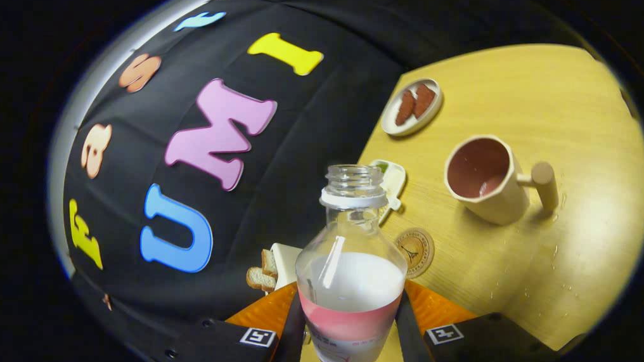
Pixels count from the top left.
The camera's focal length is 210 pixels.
(1) Which is nearer to the camera, would you say: the bottle at pixel column 351, row 277 or the coaster at pixel column 414, row 250? Answer in a sentence.
Solution: The bottle is closer to the camera.
(2) Distance of the cup at pixel column 488, row 178 from the lens? Answer in inches. Answer in a sentence.
Solution: It's roughly 8.6 inches from the lens.
(3) What's the range from the camera to point column 263, row 218? Answer in inches. Tell me briefly.
Solution: Approximately 25.9 inches.
(4) Say whether point column 272, row 104 sits closer to the lens than point column 360, row 297 does. Yes or no?
Solution: no
(5) Point column 347, row 56 is how far from the camera? Answer in inches. Answer in a sentence.
Solution: The camera is 29.8 inches from point column 347, row 56.
